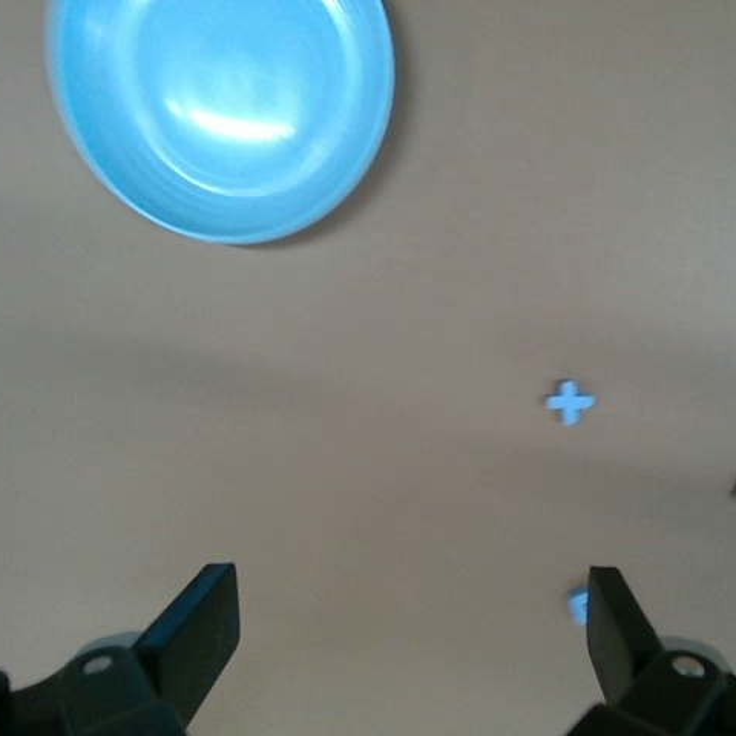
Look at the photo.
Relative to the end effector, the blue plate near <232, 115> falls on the left.
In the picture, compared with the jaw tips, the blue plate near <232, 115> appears higher.
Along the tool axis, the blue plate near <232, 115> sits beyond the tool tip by 22 cm.
